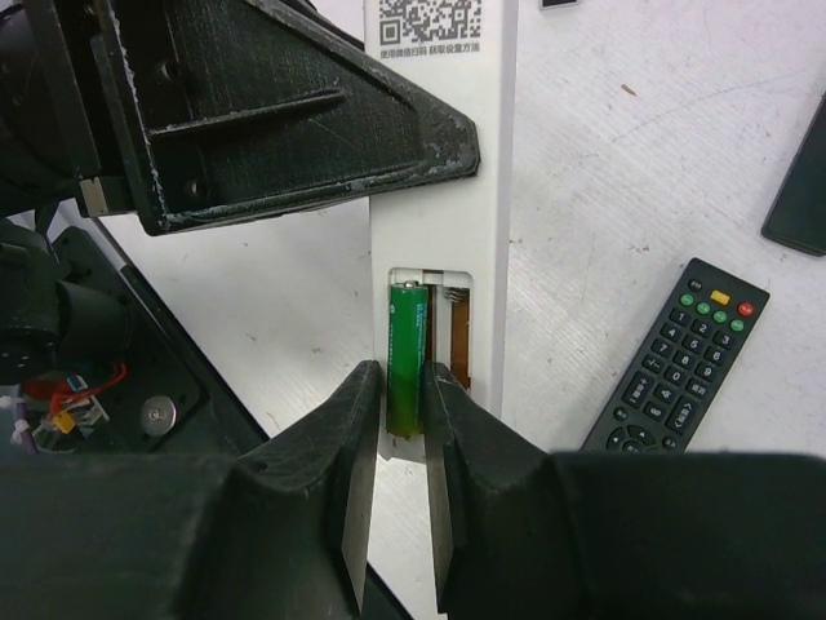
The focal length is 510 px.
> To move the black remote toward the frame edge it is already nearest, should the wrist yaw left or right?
left
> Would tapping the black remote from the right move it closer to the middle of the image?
yes
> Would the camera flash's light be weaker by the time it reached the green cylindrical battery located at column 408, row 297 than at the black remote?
no
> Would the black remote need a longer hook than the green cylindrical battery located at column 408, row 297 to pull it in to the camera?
yes
